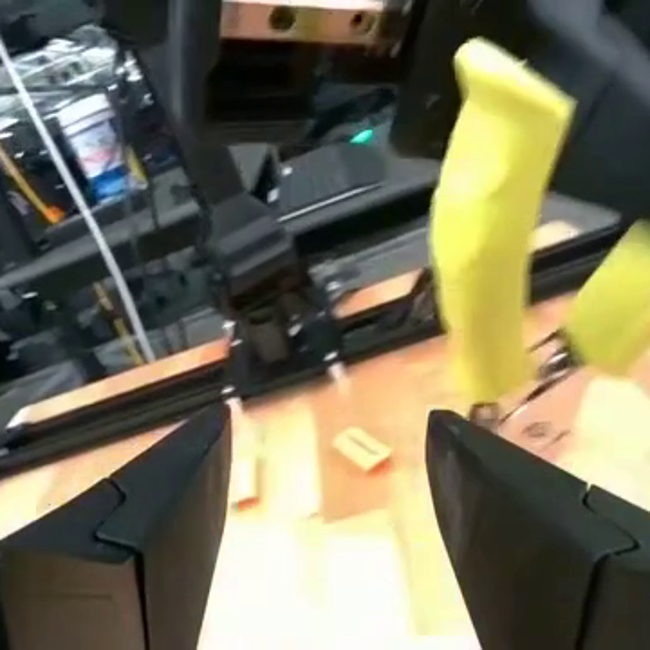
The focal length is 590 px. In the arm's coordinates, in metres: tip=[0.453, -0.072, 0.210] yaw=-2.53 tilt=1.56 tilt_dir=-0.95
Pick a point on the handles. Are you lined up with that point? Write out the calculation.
Handles: at (504, 253)
Going straight down, the gripper lands: below the picture
Offset right in the picture ≈ 0.041 m
Offset up in the picture ≈ 0.012 m
Picture right, in the arm's axes = (cos(yaw), sin(yaw)) = (cos(-2.53), sin(-2.53)) = (-0.819, -0.574)
Picture up, in the arm's axes = (-sin(yaw), cos(yaw)) = (0.574, -0.819)
Move = offset right × picture right + offset up × picture up = 0.041 × (-0.819, -0.574) + 0.012 × (0.574, -0.819) = (-0.027, -0.033) m
Target = tip + move = (0.453, -0.072) + (-0.027, -0.033) = (0.426, -0.105) m
Length of the move = √((-0.027)² + (-0.033)²) = 0.043 m
Lined up (within 0.02 m)? 0.043 ≥ 0.02, so no
